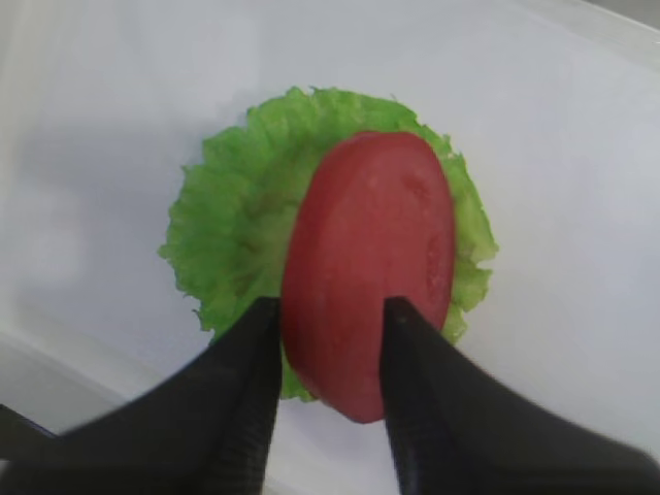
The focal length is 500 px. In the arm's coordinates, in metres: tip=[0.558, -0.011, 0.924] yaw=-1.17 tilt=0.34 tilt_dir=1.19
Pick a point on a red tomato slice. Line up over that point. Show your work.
Red tomato slice: pixel (371, 267)
Going straight down, the gripper lands at: (331, 334)
Gap right in the image ≈ 0.010 m
Gap up in the image ≈ 0.018 m
Image right, in the arm's axes = (cos(yaw), sin(yaw)) = (cos(-1.17), sin(-1.17)) = (0.390, -0.921)
Image up, in the arm's axes = (-sin(yaw), cos(yaw)) = (0.921, 0.390)
Move = gap right * image right + gap up * image up = 0.010 * (0.390, -0.921) + 0.018 * (0.921, 0.390) = (0.020, -0.002) m
Goal = tip + move = (0.558, -0.011) + (0.020, -0.002) = (0.578, -0.013) m
Distance to move = sqrt(0.020^2 + (-0.002)^2) = 0.02010 m
Lined up to begin with (within 0.02 m)? 0.02010 >= 0.02, so no
